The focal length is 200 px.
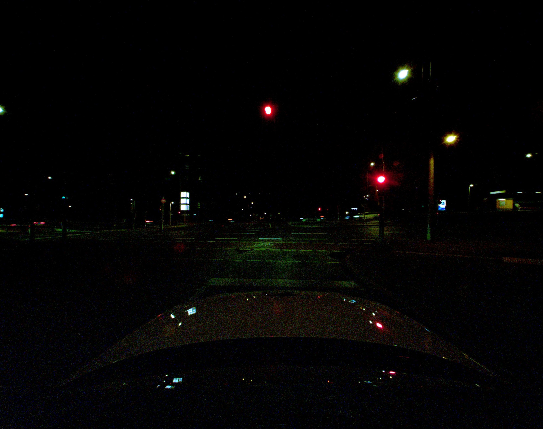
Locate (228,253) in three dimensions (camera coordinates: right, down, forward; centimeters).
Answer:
(-191, 161, 823)

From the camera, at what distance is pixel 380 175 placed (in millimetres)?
8609

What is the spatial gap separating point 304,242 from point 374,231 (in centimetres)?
920

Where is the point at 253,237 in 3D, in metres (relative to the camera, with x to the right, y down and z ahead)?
(-1.49, 1.65, 13.93)

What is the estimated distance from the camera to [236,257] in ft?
24.7

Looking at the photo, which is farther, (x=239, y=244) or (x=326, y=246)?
(x=239, y=244)

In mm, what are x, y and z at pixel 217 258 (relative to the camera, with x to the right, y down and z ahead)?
(-2094, 1608, 7378)

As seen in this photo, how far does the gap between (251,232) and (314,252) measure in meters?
10.1

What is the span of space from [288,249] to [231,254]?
8.54 feet

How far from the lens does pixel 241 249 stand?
918 cm

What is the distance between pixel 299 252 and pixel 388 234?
9.88 meters

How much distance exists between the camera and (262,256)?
7.95m

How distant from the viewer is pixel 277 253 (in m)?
8.41

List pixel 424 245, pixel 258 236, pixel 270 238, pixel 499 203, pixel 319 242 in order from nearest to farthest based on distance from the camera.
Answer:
1. pixel 424 245
2. pixel 319 242
3. pixel 270 238
4. pixel 258 236
5. pixel 499 203

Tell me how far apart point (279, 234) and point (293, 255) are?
8.11 metres

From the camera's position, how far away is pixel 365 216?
35.5 m

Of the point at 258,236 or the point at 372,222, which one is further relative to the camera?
the point at 372,222

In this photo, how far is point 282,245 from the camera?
410 inches

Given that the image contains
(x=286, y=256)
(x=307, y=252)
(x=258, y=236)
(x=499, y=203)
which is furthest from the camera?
(x=499, y=203)

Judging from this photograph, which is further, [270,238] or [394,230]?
[394,230]

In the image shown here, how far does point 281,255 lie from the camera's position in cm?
789

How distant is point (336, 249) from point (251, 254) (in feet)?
13.0

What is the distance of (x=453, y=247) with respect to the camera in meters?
8.29
